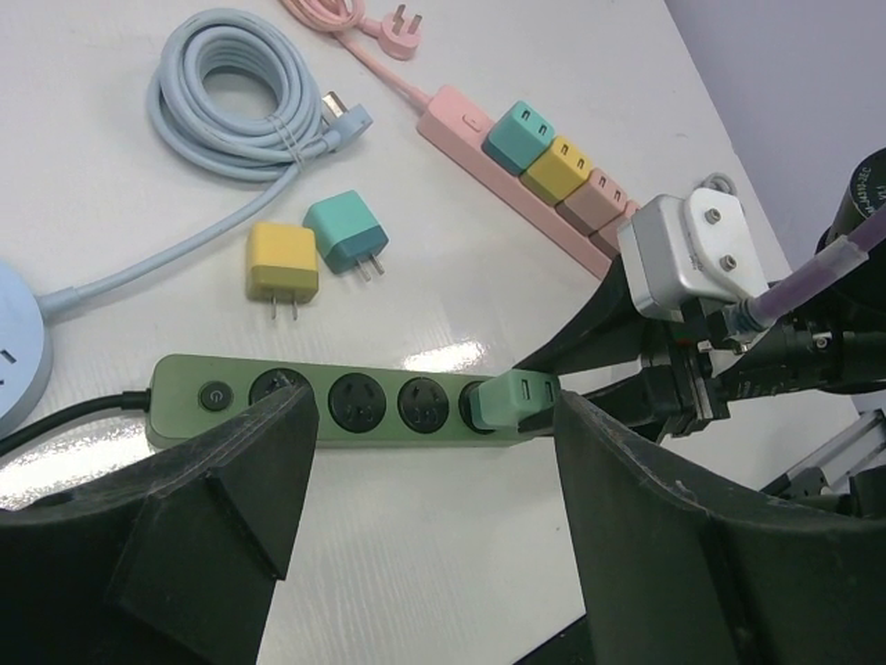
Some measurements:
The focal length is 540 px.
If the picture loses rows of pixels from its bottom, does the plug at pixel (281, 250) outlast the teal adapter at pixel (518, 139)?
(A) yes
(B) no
(B)
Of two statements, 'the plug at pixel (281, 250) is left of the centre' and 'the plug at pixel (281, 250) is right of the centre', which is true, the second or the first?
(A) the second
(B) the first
(B)
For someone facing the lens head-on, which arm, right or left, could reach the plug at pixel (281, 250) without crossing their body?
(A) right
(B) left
(A)
